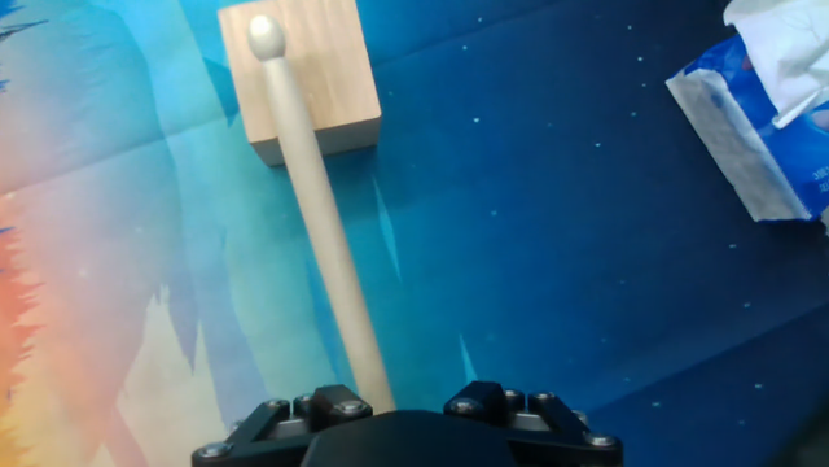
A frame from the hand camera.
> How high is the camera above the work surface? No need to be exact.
12 inches
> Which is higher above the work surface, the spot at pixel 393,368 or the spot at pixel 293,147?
The spot at pixel 293,147
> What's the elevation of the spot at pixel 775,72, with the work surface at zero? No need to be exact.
2 inches
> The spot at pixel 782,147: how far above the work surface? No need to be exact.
2 inches
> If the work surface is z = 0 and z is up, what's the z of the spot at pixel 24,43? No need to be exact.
0 inches
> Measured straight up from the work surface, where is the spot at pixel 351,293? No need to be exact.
2 inches
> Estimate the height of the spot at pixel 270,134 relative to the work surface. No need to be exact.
2 inches
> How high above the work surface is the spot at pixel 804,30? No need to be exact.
2 inches
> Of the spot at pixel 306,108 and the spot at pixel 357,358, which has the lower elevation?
The spot at pixel 357,358
